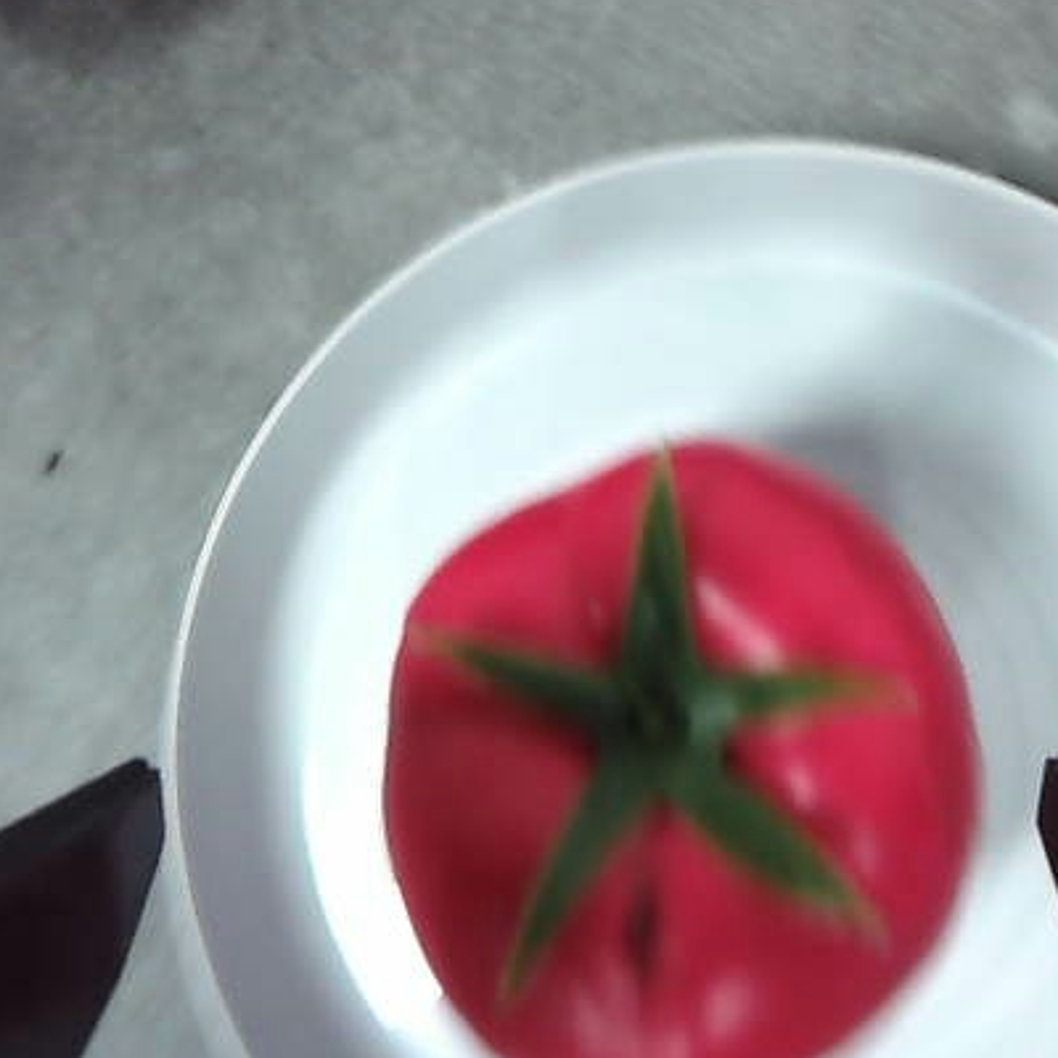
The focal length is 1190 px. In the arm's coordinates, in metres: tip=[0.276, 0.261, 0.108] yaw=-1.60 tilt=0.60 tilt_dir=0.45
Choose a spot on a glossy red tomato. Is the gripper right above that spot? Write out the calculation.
Glossy red tomato: at (681, 757)
Where the gripper would land: (637, 788)
Error right in the image ≈ 0.004 m
Error up in the image ≈ 0.003 m
Image right, in the arm's axes = (cos(yaw), sin(yaw)) = (cos(-1.60), sin(-1.60)) = (-0.029, -1.000)
Image up, in the arm's axes = (-sin(yaw), cos(yaw)) = (1.000, -0.029)
Move = error right × image right + error up × image up = 0.004 × (-0.029, -1.000) + 0.003 × (1.000, -0.029) = (0.003, -0.004) m
Target = tip + move = (0.276, 0.261) + (0.003, -0.004) = (0.279, 0.257) m
Length of the move = √(0.003² + (-0.004)²) = 0.005 m
Lined up (within 0.02 m)? 0.005 < 0.02, so yes
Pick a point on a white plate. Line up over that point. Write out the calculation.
White plate: at (395, 408)
Where the gripper would land: (637, 788)
Error right in the image ≈ -0.058 m
Error up in the image ≈ 0.058 m
Image right, in the arm's axes = (cos(yaw), sin(yaw)) = (cos(-1.60), sin(-1.60)) = (-0.029, -1.000)
Image up, in the arm's axes = (-sin(yaw), cos(yaw)) = (1.000, -0.029)
Move = error right × image right + error up × image up = -0.058 × (-0.029, -1.000) + 0.058 × (1.000, -0.029) = (0.060, 0.056) m
Target = tip + move = (0.276, 0.261) + (0.060, 0.056) = (0.336, 0.317) m
Length of the move = √(0.060² + 0.056²) = 0.082 m
Lined up before moving (within 0.02 m)? 0.082 ≥ 0.02, so no
